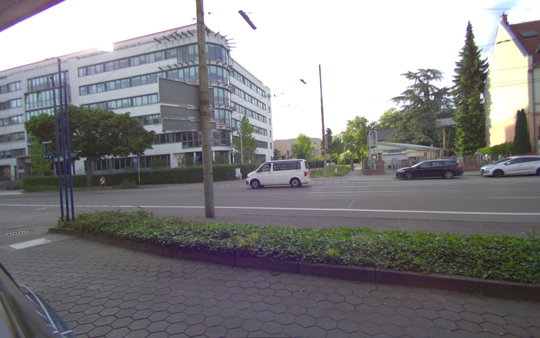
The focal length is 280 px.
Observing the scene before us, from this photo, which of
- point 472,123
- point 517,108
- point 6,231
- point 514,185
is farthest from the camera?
point 472,123

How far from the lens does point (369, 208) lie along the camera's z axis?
10340 millimetres

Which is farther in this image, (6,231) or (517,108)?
(517,108)

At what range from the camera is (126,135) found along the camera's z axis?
34.5 m

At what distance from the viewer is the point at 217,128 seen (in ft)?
32.8

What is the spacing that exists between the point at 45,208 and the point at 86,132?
16.1m

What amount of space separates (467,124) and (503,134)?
275 inches

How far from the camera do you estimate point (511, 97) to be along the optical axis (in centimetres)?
2998

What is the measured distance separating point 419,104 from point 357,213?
78665 mm

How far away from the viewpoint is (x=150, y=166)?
40.8 meters

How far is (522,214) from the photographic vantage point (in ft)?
25.8

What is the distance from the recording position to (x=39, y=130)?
29969 mm

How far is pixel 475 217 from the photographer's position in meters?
7.89

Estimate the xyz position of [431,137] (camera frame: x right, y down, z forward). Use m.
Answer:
(44.56, -8.02, 75.55)

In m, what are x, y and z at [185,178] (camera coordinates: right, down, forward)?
(-9.28, 1.21, 32.41)

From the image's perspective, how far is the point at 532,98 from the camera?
26253 millimetres

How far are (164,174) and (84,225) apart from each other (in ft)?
89.8

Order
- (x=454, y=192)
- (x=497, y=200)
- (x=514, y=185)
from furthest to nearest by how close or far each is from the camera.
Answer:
1. (x=514, y=185)
2. (x=454, y=192)
3. (x=497, y=200)

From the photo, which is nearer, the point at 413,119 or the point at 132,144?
the point at 132,144

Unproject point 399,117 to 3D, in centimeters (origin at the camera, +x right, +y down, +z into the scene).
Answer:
(3557, -1307, 7453)

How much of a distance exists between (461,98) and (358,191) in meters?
33.8

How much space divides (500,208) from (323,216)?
5563 millimetres
